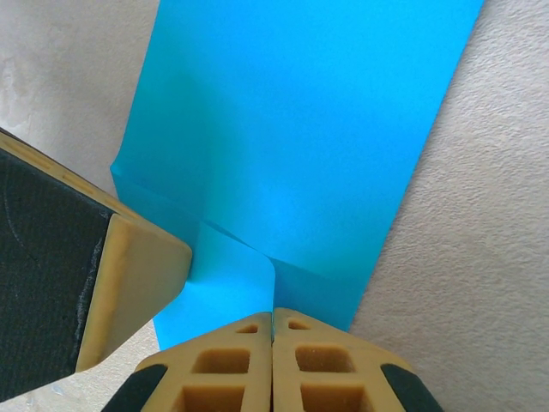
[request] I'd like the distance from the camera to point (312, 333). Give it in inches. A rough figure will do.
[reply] Approximately 3 inches.
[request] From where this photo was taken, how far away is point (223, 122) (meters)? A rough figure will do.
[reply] Roughly 0.10 meters.
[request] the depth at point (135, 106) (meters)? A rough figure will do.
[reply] Looks like 0.12 meters.
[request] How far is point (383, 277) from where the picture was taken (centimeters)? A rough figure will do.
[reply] It's about 8 centimeters away.
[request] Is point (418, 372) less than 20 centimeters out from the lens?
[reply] Yep.
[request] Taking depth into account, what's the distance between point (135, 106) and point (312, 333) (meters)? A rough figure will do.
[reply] Looks like 0.10 meters.
